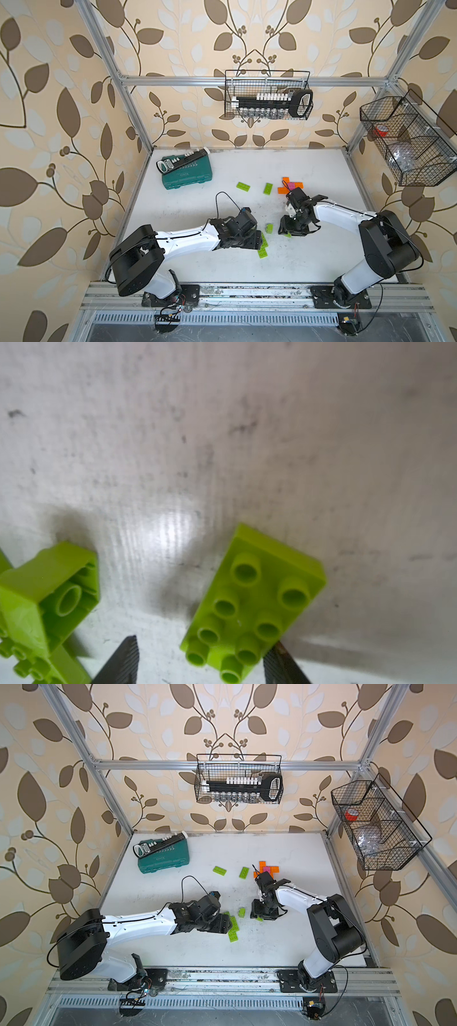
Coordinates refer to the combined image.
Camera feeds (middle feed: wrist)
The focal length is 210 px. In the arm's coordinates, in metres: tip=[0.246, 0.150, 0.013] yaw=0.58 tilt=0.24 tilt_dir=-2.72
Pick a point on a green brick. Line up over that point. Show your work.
Green brick: at (251, 607)
Going straight down, the gripper lands at: (203, 651)
Gap right in the image ≈ 0.019 m
Gap up in the image ≈ 0.028 m
Image right, in the arm's axes = (cos(yaw), sin(yaw)) = (cos(0.58), sin(0.58)) = (0.836, 0.548)
Image up, in the arm's axes = (-sin(yaw), cos(yaw)) = (-0.548, 0.836)
Move = gap right * image right + gap up * image up = 0.019 * (0.836, 0.548) + 0.028 * (-0.548, 0.836) = (0.001, 0.034) m
Target = tip + move = (0.246, 0.150) + (0.001, 0.034) = (0.247, 0.184) m
Length of the move = sqrt(0.001^2 + 0.034^2) = 0.034 m
Lined up before the move (within 0.02 m)? 0.034 >= 0.02, so no
